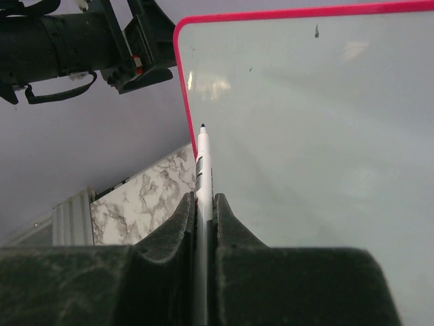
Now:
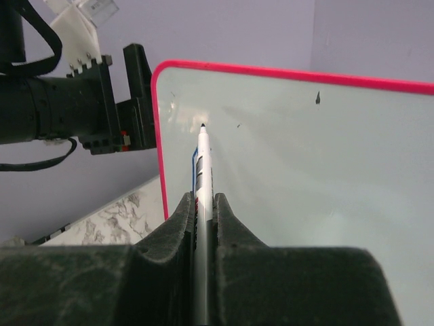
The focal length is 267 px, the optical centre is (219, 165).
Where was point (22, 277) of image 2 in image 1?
on the gripper
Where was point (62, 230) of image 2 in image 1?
[123, 182]
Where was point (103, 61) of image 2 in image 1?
moved
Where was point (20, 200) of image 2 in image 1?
[90, 156]
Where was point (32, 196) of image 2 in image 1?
[99, 152]
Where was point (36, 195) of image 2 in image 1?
[101, 152]
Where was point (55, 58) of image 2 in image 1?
moved
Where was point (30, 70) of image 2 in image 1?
moved
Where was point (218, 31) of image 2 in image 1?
out of view
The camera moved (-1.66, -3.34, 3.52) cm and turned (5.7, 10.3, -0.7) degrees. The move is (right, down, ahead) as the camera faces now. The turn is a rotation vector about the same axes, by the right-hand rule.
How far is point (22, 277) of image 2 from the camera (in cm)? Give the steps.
Match in image 1: it moves with the camera, so can't triangulate
Estimated depth ≈ 3.2 cm
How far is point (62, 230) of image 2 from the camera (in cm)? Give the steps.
Match in image 1: (123, 182)
Lens distortion: small
With the camera's turn undone = (123, 182) rotated by (-5.7, -10.3, 0.7) degrees = (62, 210)
Disparity in y = 210 - 230 = -20 px
Pixels from centre = 210 - 165 = 45 px
Depth = (focal length · move down - pixels from centre · move ahead) / disparity = (267 · (-3.34) - 45 · 3.52) / (-20) = (-891.78 - 158.4) / (-20) = -1050.18 / (-20) = 52.5 cm
